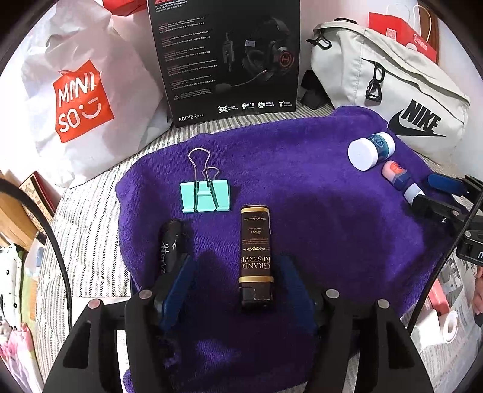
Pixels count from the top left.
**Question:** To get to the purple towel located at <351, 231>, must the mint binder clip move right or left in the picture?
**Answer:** right

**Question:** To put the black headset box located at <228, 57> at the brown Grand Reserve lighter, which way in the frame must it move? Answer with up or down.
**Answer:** down

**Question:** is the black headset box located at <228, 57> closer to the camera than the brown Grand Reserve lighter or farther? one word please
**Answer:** farther

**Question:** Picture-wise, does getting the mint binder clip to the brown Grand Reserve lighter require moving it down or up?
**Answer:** down

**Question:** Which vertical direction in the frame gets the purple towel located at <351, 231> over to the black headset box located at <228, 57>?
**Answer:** up

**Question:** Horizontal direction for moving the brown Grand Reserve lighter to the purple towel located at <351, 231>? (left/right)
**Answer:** right

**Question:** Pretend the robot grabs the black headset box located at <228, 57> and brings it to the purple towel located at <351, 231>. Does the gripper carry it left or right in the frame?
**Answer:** right

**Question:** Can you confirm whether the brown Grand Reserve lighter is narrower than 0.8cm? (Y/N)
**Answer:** N

